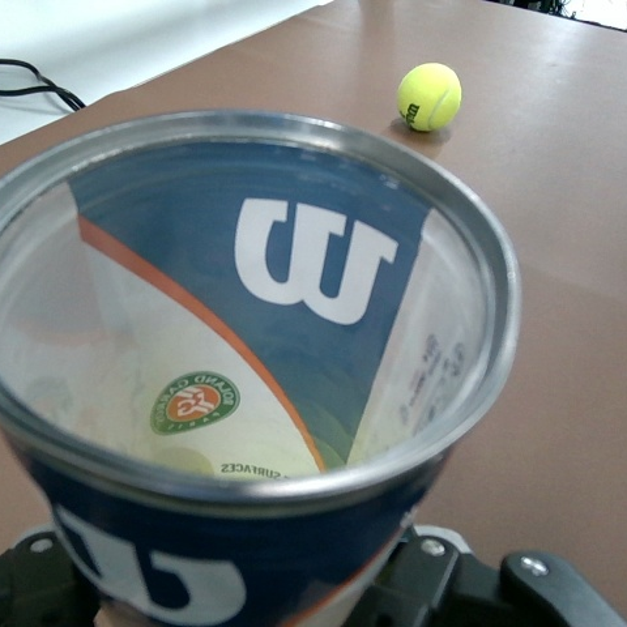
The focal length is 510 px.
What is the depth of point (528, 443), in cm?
28.9
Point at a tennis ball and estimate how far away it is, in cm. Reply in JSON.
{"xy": [429, 90], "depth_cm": 52.8}
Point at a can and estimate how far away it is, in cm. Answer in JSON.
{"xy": [231, 325], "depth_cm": 14.1}
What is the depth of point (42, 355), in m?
0.10
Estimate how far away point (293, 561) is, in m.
0.07
